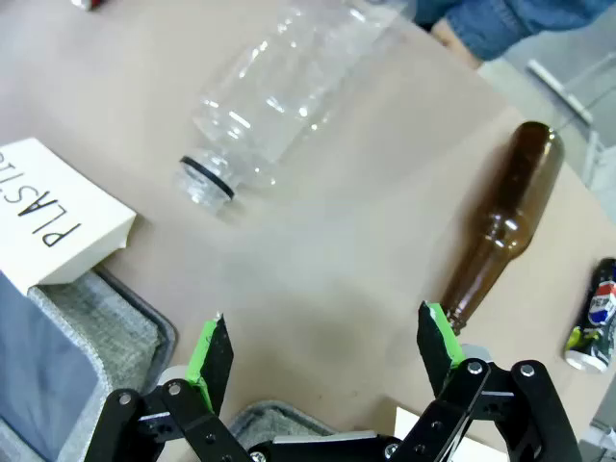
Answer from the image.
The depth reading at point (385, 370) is 9.9in.
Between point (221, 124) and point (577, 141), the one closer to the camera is point (221, 124).
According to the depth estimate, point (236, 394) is 9.4in from the camera.
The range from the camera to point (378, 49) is 11.0in.
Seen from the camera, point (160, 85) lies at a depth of 10.0in.
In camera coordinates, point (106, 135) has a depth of 9.6in.
